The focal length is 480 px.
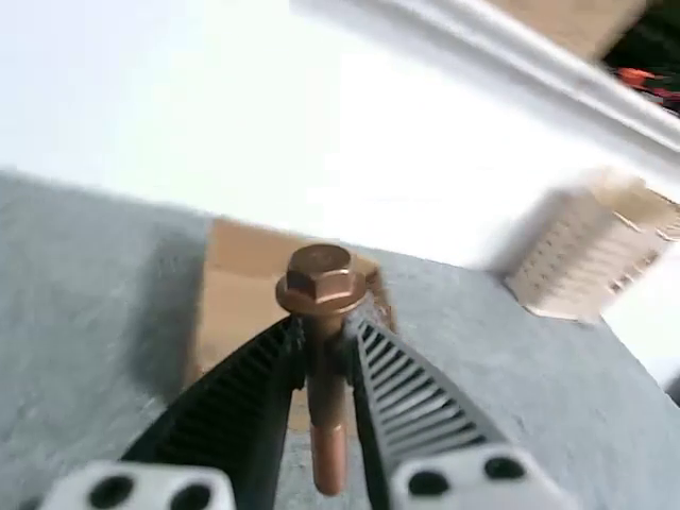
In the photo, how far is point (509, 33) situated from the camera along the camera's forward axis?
16.76 inches

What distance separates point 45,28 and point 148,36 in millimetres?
68

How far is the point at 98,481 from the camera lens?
0.226 ft

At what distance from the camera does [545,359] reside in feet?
1.800

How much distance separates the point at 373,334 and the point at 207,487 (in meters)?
0.051

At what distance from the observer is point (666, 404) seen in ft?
1.951

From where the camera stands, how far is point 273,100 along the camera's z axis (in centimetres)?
41.6

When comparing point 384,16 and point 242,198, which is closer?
point 384,16

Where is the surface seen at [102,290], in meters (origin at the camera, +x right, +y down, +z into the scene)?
(-0.168, 0.025, 0.340)

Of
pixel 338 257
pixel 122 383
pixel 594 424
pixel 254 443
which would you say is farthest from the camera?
pixel 594 424

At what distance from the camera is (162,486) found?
69 mm

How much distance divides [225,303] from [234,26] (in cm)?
21.6

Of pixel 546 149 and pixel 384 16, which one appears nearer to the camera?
pixel 384 16

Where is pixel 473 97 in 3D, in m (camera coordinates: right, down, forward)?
(0.130, -0.155, 0.472)

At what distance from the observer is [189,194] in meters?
0.448

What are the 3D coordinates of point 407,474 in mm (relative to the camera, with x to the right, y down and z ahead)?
(10, 33, 73)

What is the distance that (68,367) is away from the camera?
287mm

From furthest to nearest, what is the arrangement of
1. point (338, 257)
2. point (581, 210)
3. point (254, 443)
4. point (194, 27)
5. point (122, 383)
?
point (581, 210) → point (194, 27) → point (122, 383) → point (338, 257) → point (254, 443)

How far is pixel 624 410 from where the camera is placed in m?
0.539

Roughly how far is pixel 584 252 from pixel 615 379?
16.0 centimetres

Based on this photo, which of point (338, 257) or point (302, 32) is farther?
point (302, 32)

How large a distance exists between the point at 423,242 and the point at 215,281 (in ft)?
0.897

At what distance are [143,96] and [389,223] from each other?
0.280 meters
